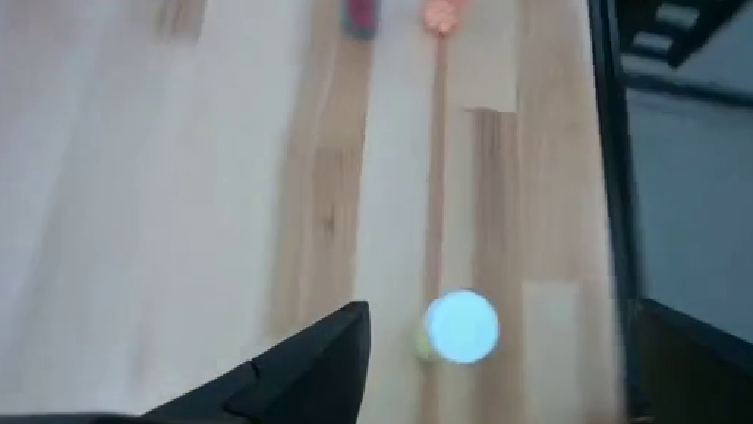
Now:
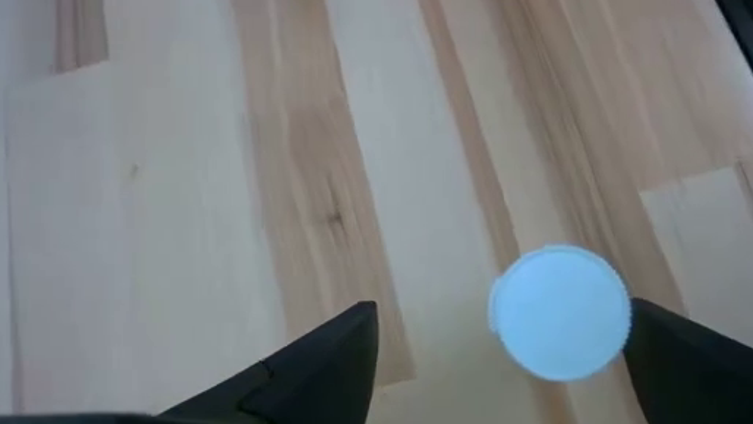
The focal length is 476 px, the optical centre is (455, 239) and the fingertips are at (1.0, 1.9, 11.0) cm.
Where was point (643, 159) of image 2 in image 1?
[531, 260]
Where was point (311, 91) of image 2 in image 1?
[339, 134]
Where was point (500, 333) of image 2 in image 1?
[431, 331]
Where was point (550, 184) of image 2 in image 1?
[473, 253]
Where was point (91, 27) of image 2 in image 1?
[190, 15]
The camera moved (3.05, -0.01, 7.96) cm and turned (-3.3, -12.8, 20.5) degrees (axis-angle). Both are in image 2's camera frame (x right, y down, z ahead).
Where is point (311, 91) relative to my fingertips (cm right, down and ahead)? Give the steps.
In image 1: (339, 134)
Lens distortion: small
Without the rotation = (339, 134) rotated by (3.3, 12.8, -20.5) degrees = (411, 138)
Parallax in x = 411 - 311 = 100 px
Pixels from centre = 411 - 455 = -44 px
Depth = (focal length × move right - pixels from centre × move ahead) / parallax = (476 × 3.05 - (-44) × 7.96) / 100 = (1451.8 - (-350.24)) / 100 = 1802.04 / 100 = 18.0 cm
Right of the camera = (x - centre x) × depth / focal length = (311 - 455) × 18.0 / 476 = -5.4 cm
Down from the camera = (y - centre y) × depth / focal length = (91 - 239) × 18.0 / 476 = -5.6 cm
From the fingertips = (right, down, depth) - fingertips = (-5.4, -5.6, 18.0) - (1.0, 1.9, 11.0) = (-6.4, -7.5, 7.0) cm
Would closing now pinch that exact spot? no
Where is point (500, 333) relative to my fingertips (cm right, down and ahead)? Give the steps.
In image 1: (431, 331)
Lens distortion: small
Without the rotation = (431, 331) rotated by (3.3, 12.8, -20.5) degrees = (565, 288)
Parallax in x = 565 - 500 = 65 px
Pixels from centre = 565 - 455 = 110 px
Depth = (focal length × move right - pixels from centre × move ahead) / parallax = (476 × 3.05 - 110 × 7.96) / 65 = (1451.8 - 875.6) / 65 = 576.2 / 65 = 8.9 cm
Right of the camera = (x - centre x) × depth / focal length = (500 - 455) × 8.9 / 476 = 0.8 cm
Down from the camera = (y - centre y) × depth / focal length = (333 - 239) × 8.9 / 476 = 1.8 cm
From the fingertips = (right, down, depth) - fingertips = (0.8, 1.8, 8.9) - (1.0, 1.9, 11.0) = (-0.2, -0.1, -2.1) cm
Would closing now pinch that exact spot? yes
